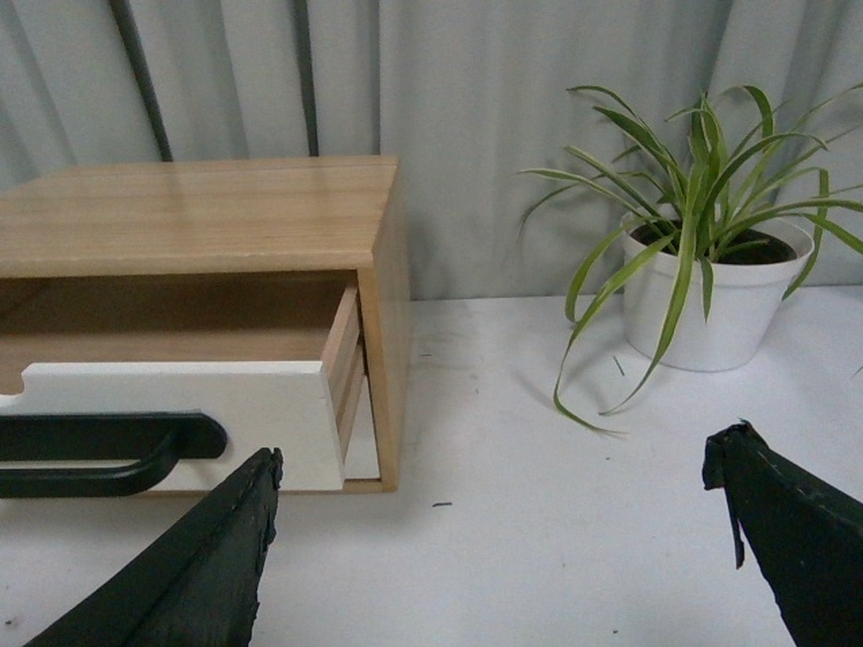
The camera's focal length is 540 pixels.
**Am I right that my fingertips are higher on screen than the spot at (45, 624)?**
yes

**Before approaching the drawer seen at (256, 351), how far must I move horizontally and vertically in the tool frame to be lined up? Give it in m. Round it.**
0.13 left, 0.13 down

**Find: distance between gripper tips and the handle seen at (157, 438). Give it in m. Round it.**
0.21

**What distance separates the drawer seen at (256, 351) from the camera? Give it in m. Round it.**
0.38

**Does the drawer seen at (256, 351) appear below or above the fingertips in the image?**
above

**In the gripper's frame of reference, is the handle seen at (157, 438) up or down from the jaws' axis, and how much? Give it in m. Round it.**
0.10 down

